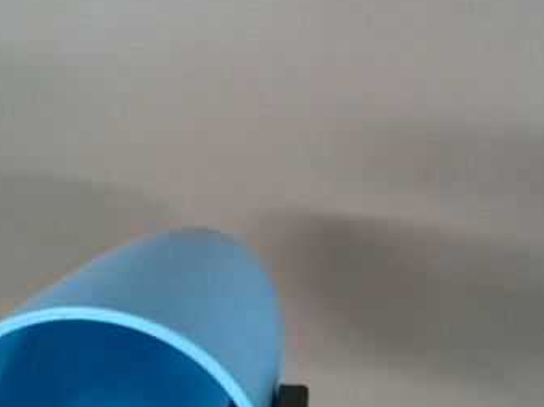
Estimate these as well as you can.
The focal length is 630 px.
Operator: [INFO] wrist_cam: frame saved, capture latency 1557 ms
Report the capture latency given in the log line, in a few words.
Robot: 1557 ms
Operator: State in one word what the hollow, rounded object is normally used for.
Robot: drinking
Operator: How far away does the surface at (300, 127) sit from the point where this was shot, in millimetres?
Robot: 312 mm
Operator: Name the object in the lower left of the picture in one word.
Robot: cup
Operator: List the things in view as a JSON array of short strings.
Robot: ["blue cup", "small black object", "plain greyish surface"]
